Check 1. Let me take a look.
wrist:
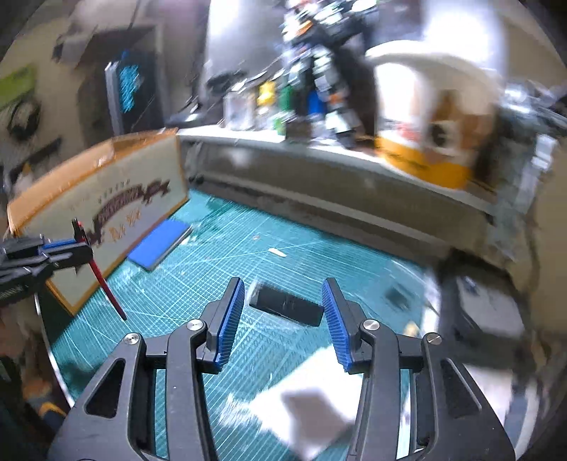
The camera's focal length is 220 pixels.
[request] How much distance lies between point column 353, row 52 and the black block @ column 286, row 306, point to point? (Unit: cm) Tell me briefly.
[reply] roughly 33 cm
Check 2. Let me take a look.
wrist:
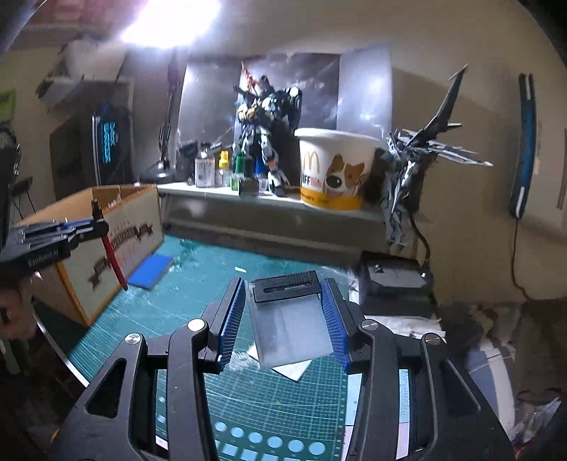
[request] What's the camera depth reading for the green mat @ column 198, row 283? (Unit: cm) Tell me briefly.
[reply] Looks like 40 cm.
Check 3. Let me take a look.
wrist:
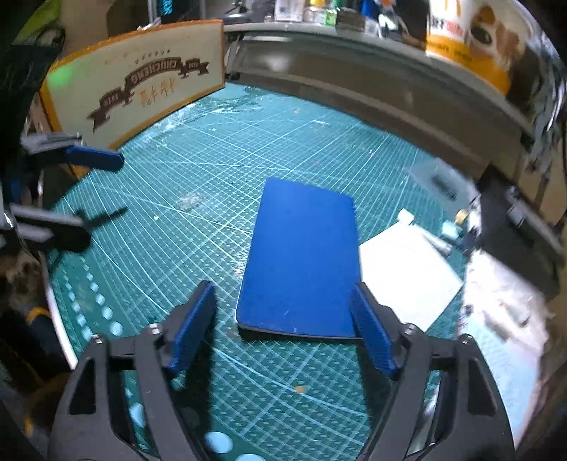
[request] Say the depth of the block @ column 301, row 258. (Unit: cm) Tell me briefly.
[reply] 13 cm or so.
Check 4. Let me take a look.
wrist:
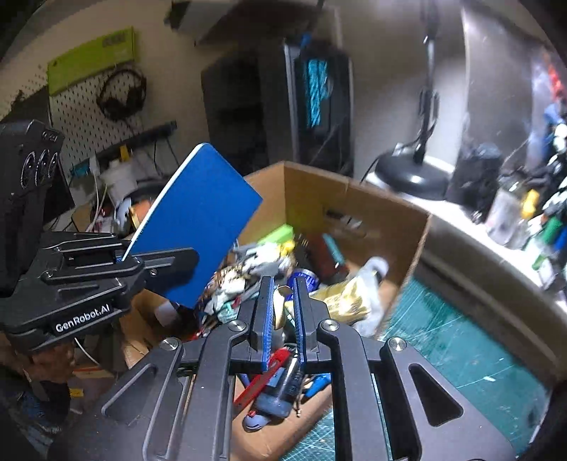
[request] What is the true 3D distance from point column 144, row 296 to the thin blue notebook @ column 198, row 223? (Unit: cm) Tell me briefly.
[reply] About 20 cm apart.
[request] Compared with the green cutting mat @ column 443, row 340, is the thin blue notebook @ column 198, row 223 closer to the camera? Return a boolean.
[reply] true
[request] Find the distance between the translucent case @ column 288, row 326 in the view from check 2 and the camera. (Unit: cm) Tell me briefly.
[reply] Roughly 11 cm from the viewpoint.
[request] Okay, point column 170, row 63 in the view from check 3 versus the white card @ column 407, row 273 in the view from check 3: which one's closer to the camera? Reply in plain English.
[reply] Closer: the white card @ column 407, row 273 in the view from check 3
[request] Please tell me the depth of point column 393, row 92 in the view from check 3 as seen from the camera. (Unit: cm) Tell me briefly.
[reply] Somewhere near 29 cm.
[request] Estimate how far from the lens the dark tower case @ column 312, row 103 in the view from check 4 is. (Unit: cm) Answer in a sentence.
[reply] Its depth is about 34 cm.
